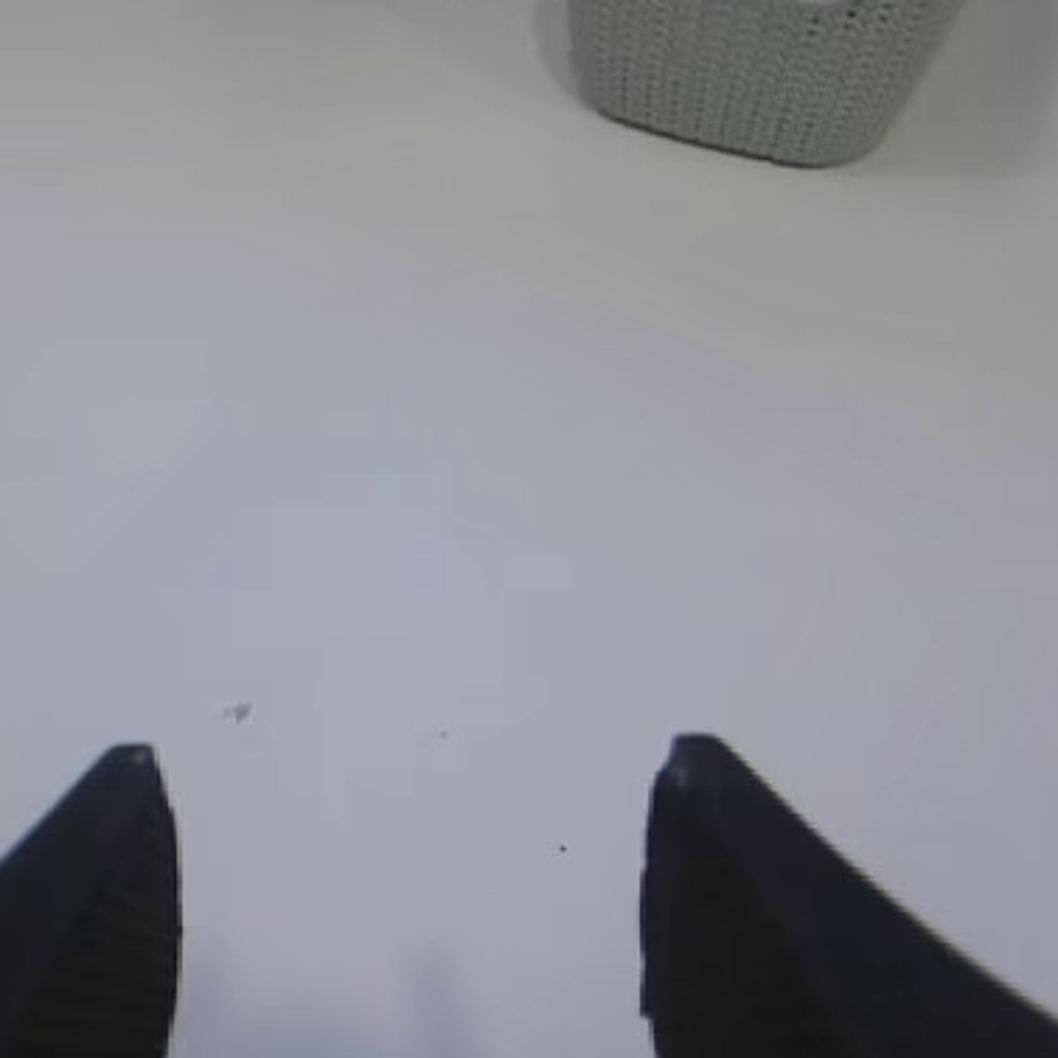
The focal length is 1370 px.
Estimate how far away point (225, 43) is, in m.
0.580
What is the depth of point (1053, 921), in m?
0.350
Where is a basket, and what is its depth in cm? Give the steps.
Pixel: (764, 37)
Endpoints: (568, 19), (955, 19)
Span in pixels = 955 - 568 = 387 px
Actual span ≈ 14.1 cm
Distance from the camera = focal length × actual span / span in pixels = 1370 × 14.1 / 387 = 49.9 cm
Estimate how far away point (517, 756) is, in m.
0.373
